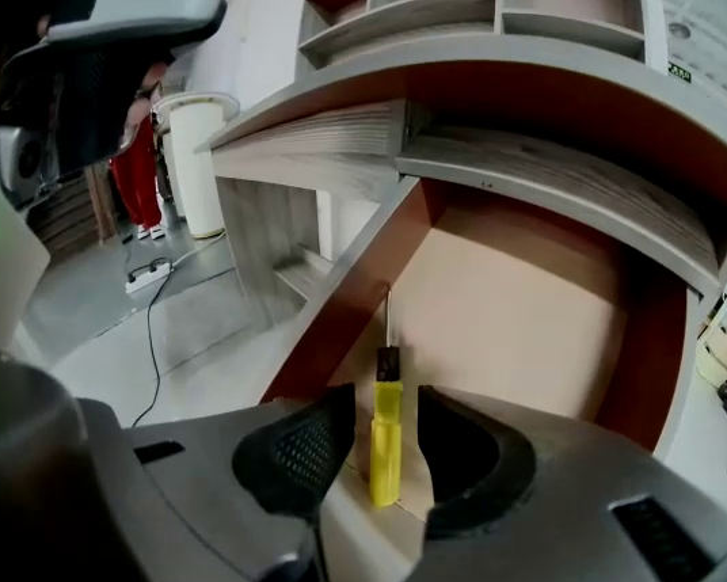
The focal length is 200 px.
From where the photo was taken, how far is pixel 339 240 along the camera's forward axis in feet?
2.670

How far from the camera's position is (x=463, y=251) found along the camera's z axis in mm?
147

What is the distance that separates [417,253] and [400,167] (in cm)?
7.0

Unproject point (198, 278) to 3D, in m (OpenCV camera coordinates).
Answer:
(-0.629, -0.042, 0.678)

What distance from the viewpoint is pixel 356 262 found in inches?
4.59

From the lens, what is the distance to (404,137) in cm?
11.7

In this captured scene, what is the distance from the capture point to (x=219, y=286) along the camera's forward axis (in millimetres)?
694

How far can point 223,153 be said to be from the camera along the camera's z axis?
37.3 centimetres

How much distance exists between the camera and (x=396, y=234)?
13.2 centimetres

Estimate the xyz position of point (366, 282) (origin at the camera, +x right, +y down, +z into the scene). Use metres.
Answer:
(0.002, -0.005, 0.136)

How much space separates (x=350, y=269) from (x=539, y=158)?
128 millimetres

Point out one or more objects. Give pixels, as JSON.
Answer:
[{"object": "screwdriver", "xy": [384, 403]}, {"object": "drawer", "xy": [529, 300]}]

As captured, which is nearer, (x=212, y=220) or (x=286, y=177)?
(x=286, y=177)

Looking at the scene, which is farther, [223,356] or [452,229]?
[223,356]

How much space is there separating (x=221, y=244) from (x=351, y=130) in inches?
41.63

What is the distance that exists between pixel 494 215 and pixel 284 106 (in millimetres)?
195

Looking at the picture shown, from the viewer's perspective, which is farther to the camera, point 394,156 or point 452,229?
point 452,229

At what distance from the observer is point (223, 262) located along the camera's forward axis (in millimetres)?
775
